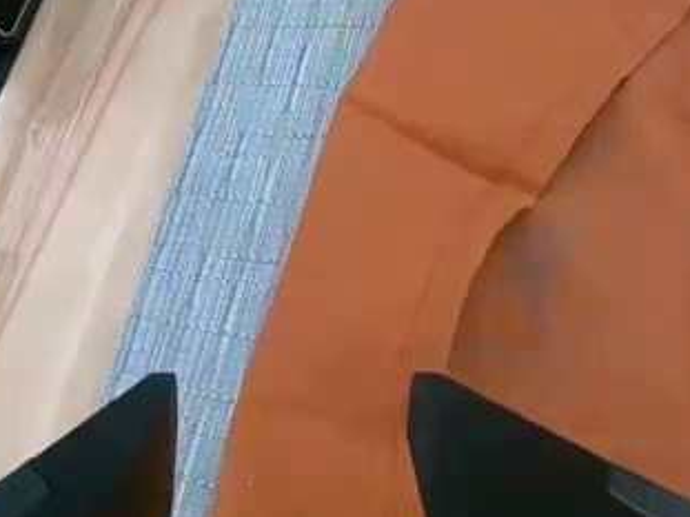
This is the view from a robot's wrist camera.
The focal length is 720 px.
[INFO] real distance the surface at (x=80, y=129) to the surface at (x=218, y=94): 6.8 cm
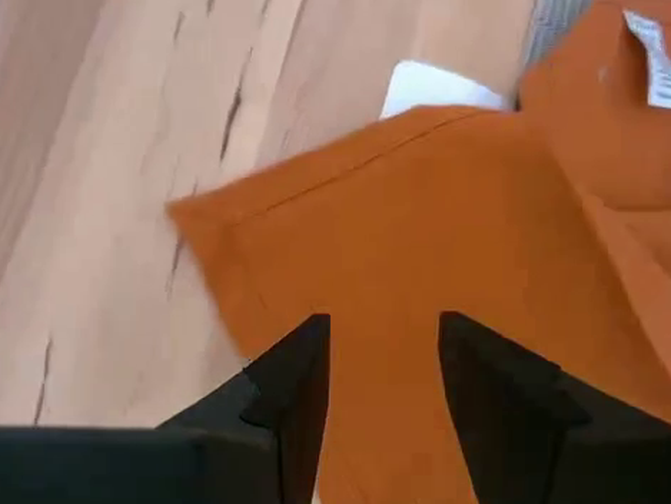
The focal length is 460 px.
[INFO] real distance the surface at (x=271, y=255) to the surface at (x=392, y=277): 4.2 cm
